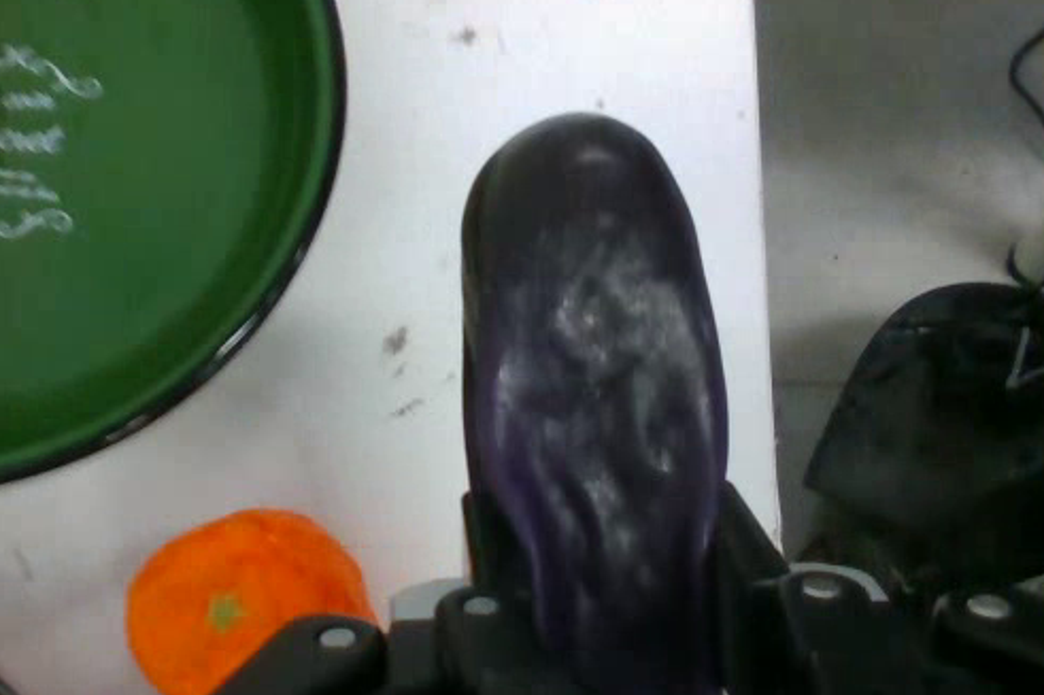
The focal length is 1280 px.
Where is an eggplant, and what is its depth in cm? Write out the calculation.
Position in the image: (596, 385)
Endpoints: (466, 441), (725, 434)
Size in the image = √((725 − 466)² + (441 − 434)²) = 259 px
True size ≈ 3.6 cm
Distance from the camera = focal length × true size / size in the image = 1280 × 3.6 / 259 = 17.8 cm
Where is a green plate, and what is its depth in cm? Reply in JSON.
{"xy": [105, 219], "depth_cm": 38.7}
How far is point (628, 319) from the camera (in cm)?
18.0
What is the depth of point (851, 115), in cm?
93.2
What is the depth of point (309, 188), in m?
0.36
